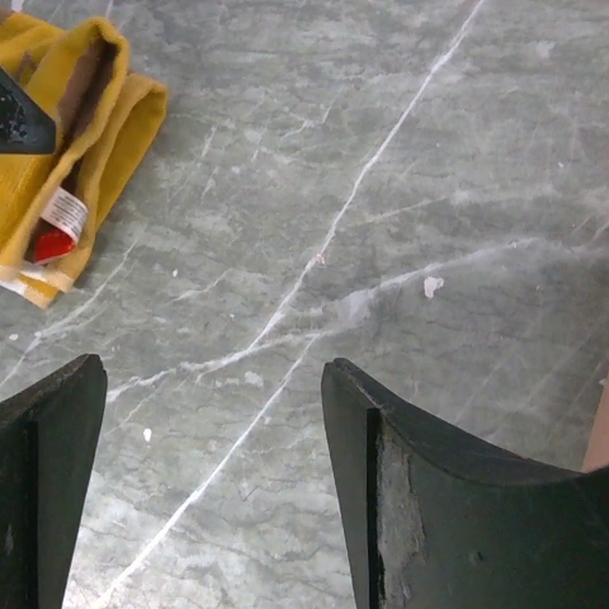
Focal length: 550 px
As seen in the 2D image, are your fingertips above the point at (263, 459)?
yes
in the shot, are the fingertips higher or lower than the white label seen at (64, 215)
lower
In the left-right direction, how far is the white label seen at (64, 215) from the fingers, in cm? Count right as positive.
-7.0
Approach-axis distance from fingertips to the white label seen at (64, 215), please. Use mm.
104
